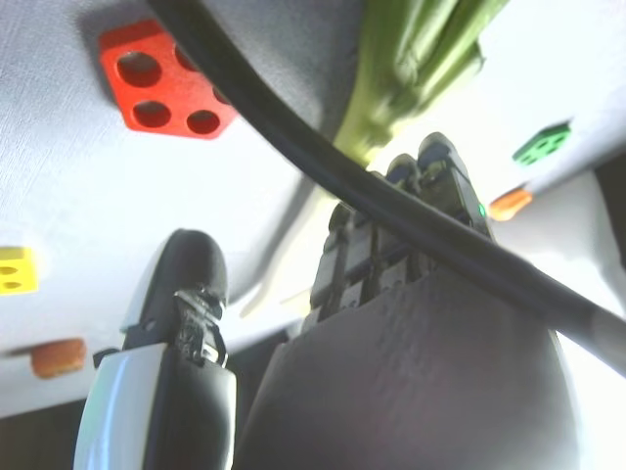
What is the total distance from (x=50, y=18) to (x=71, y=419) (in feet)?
2.47

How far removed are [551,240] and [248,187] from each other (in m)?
0.49

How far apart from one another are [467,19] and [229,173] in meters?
0.13

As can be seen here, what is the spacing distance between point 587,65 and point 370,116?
18.1 cm

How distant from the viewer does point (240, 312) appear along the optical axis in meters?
0.45

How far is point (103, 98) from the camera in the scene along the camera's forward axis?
114 millimetres

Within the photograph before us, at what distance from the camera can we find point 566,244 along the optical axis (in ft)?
1.59

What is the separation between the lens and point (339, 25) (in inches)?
4.83

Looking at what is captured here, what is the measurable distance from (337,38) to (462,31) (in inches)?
1.87

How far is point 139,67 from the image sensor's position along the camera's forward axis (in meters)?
0.11

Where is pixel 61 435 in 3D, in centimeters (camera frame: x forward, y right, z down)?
(56.5, -49.6, 35.1)

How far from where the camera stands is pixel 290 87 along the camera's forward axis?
0.462ft

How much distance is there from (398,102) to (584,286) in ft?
1.67

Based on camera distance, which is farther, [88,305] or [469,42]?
[88,305]

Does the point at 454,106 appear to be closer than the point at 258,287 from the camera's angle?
Yes

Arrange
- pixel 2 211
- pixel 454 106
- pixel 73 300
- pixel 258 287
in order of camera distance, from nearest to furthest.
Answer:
pixel 2 211 → pixel 454 106 → pixel 73 300 → pixel 258 287

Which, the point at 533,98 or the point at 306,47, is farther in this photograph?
the point at 533,98

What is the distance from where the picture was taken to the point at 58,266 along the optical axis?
0.637ft

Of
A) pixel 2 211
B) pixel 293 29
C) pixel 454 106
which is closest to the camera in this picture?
pixel 293 29

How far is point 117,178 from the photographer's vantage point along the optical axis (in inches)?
5.92

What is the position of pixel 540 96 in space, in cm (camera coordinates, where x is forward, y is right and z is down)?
(22.4, 14.9, -10.5)

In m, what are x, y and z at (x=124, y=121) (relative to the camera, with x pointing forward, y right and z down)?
(0.117, -0.077, -0.045)

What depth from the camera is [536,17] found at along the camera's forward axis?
0.502ft
